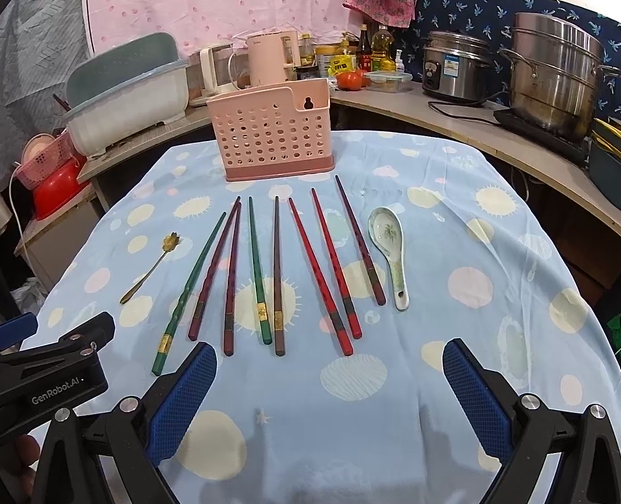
How far off is the rice cooker at pixel 455,72 from the blue spotted cloth at pixel 419,369? Somewhere around 92.6cm.
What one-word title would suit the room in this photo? Kitchen
Kindly provide the distance between the pink perforated utensil holder at pixel 274,144 and the gold flower-bowled spoon at pixel 150,268. It's about 25.5cm.
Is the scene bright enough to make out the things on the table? Yes, it's well lit
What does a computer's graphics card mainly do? Renders images for the display
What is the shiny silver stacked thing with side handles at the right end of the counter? It is a large stainless steel pot that looks like a steamer.
Give me the range from the camera to the rice cooker at pixel 455,72. 68.4cm, roughly.
Based on this photo, what's the distance between the white ceramic soup spoon at pixel 389,248 and the point at 270,222? Close to 15.0cm.
